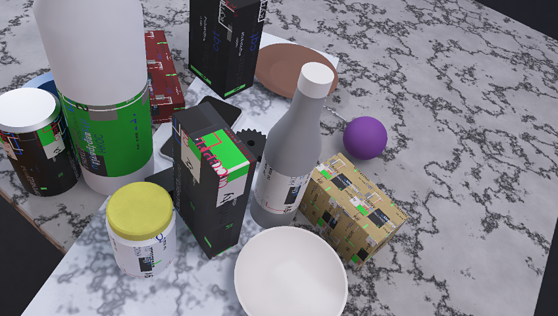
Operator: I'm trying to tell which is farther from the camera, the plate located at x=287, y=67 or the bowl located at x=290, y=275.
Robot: the plate
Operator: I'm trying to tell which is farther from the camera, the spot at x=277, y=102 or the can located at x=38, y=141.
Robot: the spot at x=277, y=102
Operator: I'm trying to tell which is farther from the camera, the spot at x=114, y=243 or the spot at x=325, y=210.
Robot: the spot at x=325, y=210
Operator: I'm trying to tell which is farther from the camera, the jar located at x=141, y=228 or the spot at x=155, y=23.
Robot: the spot at x=155, y=23
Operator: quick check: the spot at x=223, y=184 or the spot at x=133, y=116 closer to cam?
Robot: the spot at x=223, y=184
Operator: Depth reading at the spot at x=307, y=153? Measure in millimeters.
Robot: 401mm
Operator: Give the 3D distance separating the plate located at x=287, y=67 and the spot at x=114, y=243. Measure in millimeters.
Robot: 455mm
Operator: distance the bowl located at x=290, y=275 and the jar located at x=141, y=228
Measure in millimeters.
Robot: 188mm
